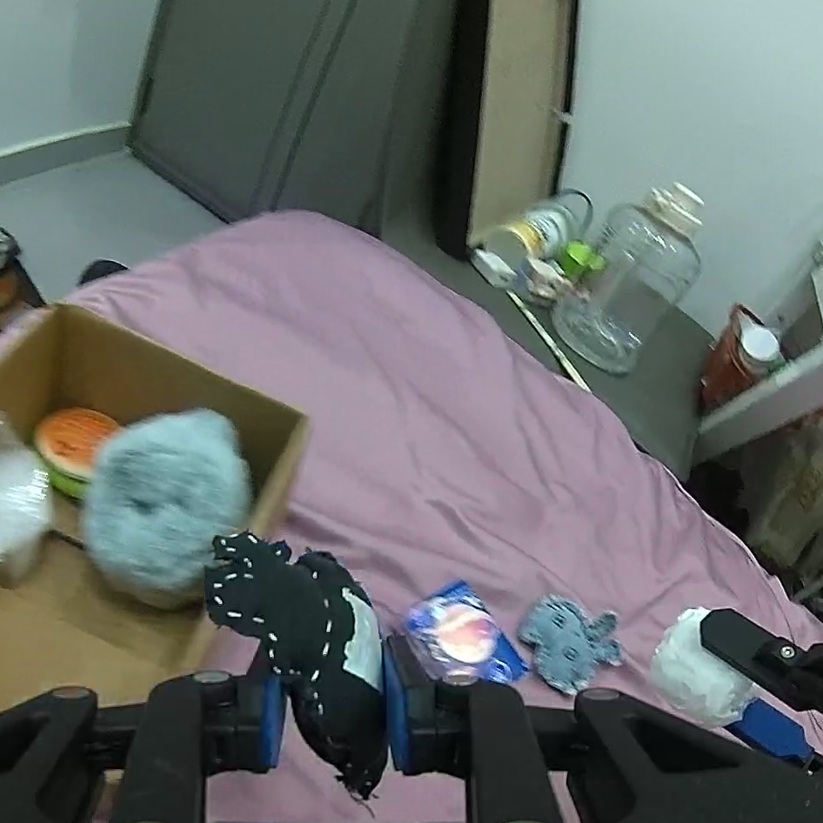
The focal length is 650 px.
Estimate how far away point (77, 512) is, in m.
0.340
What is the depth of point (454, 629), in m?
0.365
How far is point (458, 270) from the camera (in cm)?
71.6
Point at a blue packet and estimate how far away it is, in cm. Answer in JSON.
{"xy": [458, 638], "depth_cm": 36.2}
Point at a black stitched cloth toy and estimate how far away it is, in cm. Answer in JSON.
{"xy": [318, 638], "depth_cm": 13.0}
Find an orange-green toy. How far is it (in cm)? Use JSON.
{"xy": [75, 438], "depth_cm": 33.5}
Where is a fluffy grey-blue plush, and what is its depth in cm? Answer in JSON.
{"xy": [162, 508], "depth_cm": 29.1}
